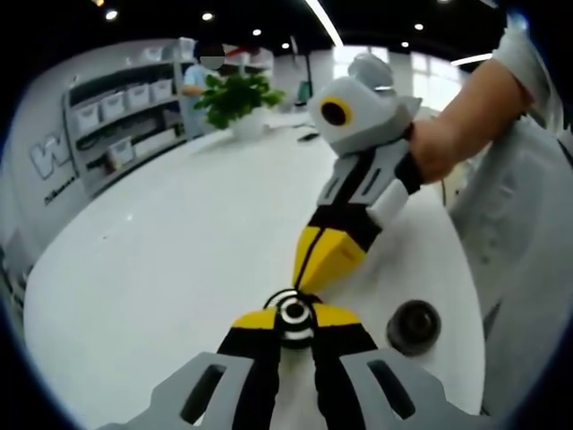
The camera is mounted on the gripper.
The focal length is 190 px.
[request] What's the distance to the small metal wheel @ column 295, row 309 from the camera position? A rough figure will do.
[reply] It's 0.13 m away.
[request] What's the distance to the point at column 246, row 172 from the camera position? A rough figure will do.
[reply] It's 0.40 m away.
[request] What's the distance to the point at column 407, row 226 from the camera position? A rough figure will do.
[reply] It's 0.20 m away.
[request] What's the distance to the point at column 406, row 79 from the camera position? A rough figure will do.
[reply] It's 3.13 m away.
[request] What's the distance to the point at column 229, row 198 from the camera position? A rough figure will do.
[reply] It's 0.30 m away.
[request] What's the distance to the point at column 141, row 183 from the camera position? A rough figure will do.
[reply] It's 0.51 m away.
